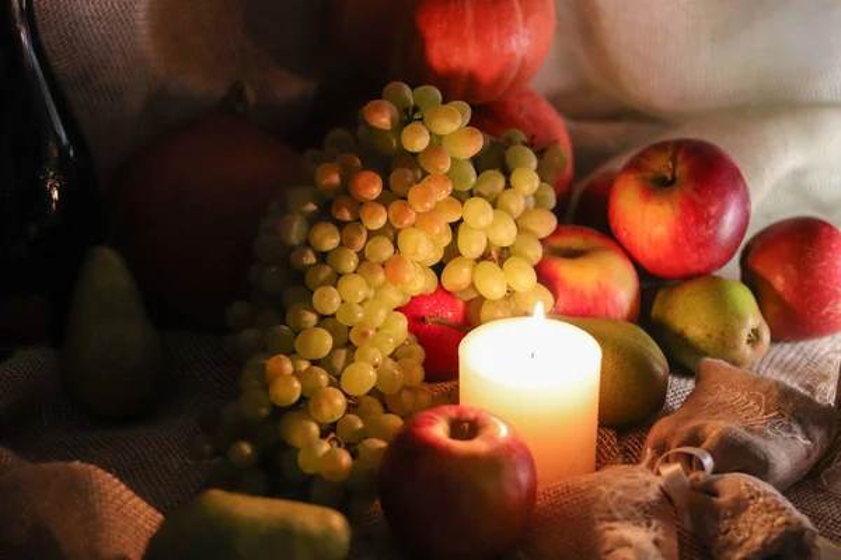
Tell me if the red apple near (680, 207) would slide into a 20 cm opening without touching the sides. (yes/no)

Yes

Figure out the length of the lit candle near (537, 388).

8.9 cm

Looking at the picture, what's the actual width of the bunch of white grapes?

15.2 cm

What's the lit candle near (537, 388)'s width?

6.1 cm

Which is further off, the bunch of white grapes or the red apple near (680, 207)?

The red apple

